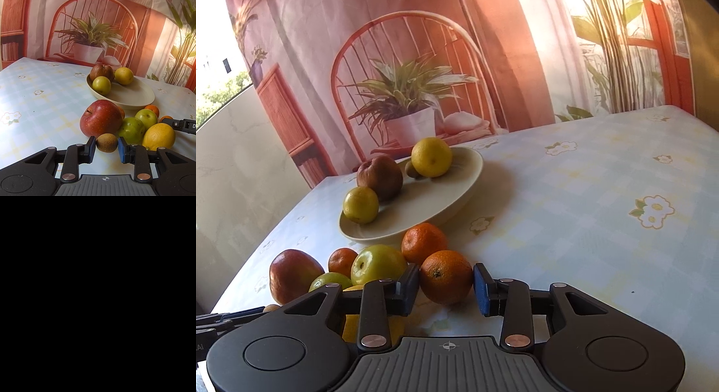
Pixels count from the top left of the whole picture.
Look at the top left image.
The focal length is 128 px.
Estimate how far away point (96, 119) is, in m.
0.180
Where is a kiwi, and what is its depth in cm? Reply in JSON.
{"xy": [107, 143], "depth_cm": 14.3}
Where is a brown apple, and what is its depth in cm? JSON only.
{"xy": [101, 72], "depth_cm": 32.4}
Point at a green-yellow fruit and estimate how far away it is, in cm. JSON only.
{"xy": [101, 85], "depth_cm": 29.6}
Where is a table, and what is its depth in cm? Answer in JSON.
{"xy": [32, 104], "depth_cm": 24.2}
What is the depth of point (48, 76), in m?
0.349
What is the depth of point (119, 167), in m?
0.179
